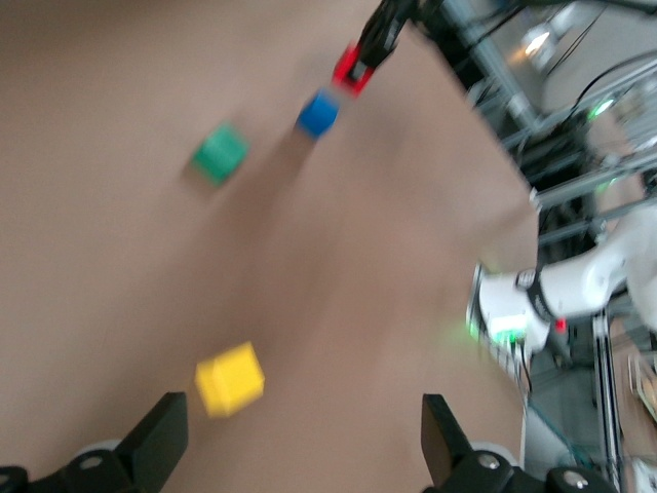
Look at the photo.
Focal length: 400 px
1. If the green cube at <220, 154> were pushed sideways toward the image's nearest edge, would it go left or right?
left
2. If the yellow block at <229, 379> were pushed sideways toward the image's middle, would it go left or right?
right
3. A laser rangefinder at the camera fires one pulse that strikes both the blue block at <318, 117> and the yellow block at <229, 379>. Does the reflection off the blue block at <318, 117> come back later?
yes
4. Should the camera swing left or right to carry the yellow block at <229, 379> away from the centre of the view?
right
